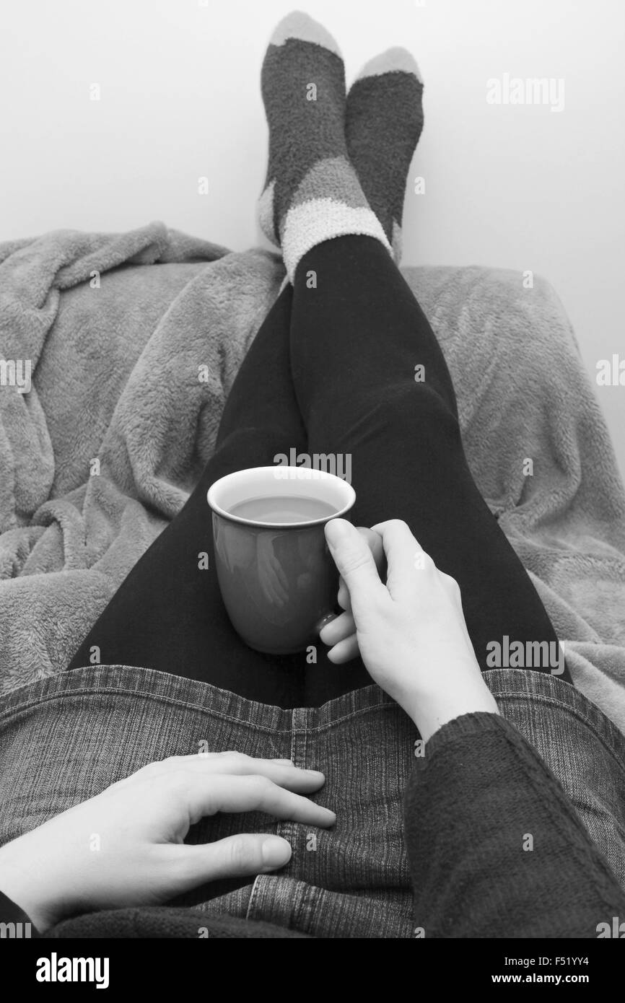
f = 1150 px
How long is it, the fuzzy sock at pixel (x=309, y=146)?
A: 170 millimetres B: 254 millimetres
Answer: B
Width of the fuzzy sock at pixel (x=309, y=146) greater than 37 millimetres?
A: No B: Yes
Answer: B
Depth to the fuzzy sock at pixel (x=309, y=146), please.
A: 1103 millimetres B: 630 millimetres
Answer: A
